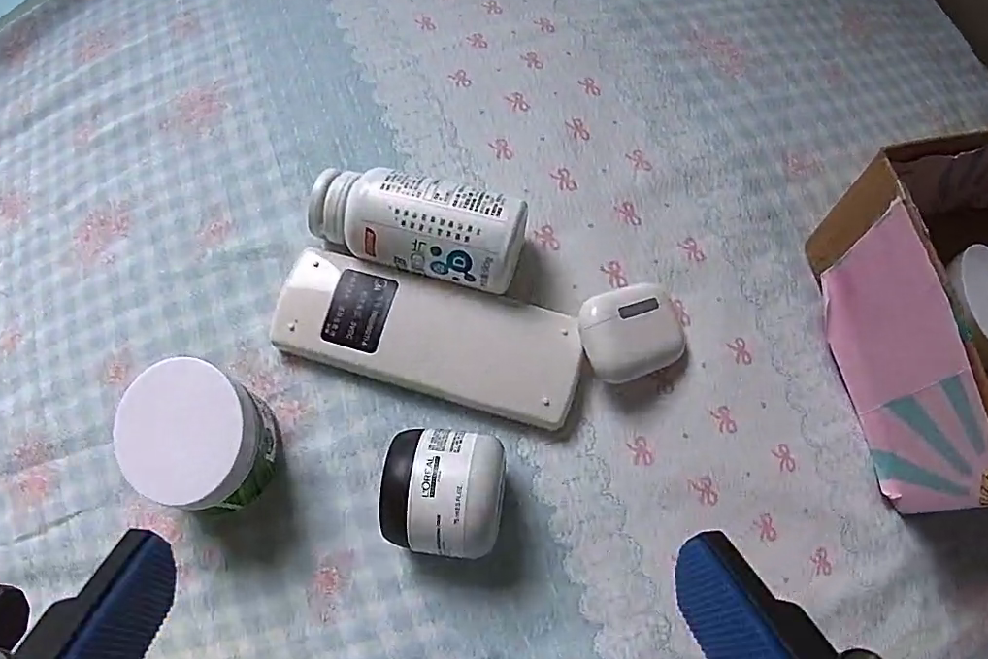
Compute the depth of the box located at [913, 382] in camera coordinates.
The camera sees the box located at [913, 382] at a depth of 213 mm.
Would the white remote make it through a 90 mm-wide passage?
yes
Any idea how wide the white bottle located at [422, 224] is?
Measured across, the white bottle located at [422, 224] comes to 47 mm.
